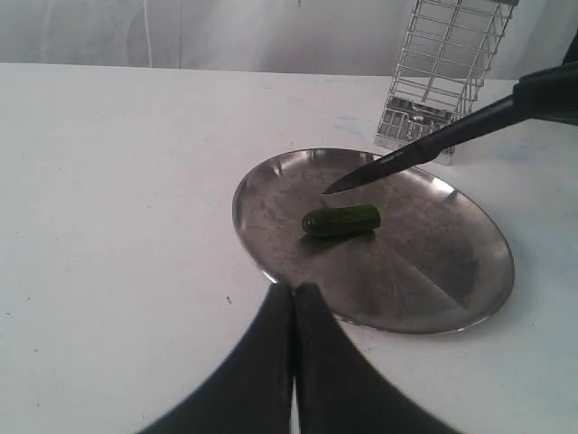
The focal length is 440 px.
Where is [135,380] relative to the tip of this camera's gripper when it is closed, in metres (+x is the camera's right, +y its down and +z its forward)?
(-0.092, 0.078, 0.148)

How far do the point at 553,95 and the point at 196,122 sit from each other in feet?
1.339

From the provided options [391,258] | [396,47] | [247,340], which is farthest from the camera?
[396,47]

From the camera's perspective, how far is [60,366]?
0.268m

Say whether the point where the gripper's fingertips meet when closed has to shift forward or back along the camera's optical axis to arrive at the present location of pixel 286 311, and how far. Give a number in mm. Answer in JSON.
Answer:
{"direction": "back", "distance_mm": 22}

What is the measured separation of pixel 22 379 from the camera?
0.847 feet

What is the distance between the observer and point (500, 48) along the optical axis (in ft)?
3.008

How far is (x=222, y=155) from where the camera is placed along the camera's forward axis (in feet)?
1.637

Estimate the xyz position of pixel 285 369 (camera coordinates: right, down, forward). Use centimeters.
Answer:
(0.0, 3.0, 7.8)

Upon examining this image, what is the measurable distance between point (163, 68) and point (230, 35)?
12.8 cm

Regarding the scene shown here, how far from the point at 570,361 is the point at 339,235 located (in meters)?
0.199

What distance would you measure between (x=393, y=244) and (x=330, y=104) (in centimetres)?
31.8

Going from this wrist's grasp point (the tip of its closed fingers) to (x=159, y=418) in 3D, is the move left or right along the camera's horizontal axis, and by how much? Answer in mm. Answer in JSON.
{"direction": "left", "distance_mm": 74}

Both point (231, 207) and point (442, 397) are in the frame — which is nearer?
point (442, 397)

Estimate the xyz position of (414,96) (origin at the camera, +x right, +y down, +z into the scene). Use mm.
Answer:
(214, -169, 753)

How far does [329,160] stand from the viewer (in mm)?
506

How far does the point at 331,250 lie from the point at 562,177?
388 millimetres

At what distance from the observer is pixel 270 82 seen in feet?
2.307

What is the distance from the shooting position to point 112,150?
47.2 centimetres

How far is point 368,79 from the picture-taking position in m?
0.791

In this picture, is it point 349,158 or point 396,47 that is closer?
point 349,158

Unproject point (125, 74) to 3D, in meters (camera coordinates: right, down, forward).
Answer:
(-0.235, -0.177, 0.649)

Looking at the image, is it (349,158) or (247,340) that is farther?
(349,158)

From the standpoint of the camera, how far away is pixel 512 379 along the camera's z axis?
31.1 cm

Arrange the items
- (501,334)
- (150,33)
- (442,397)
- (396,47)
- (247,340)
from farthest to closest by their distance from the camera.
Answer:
1. (396,47)
2. (150,33)
3. (501,334)
4. (442,397)
5. (247,340)

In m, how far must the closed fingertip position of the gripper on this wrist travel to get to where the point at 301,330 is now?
0.030

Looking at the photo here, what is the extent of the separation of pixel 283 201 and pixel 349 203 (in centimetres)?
6.9
